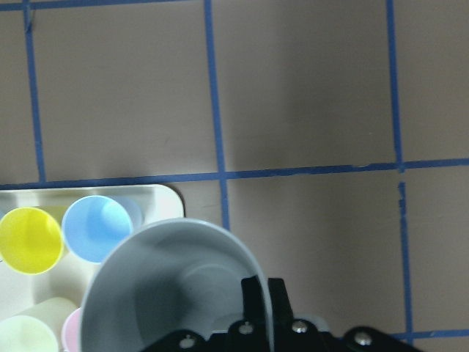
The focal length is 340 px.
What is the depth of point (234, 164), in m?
0.458
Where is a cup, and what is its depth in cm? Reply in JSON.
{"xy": [170, 279], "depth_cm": 20.1}
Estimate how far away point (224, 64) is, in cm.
45.1
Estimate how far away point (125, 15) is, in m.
0.447
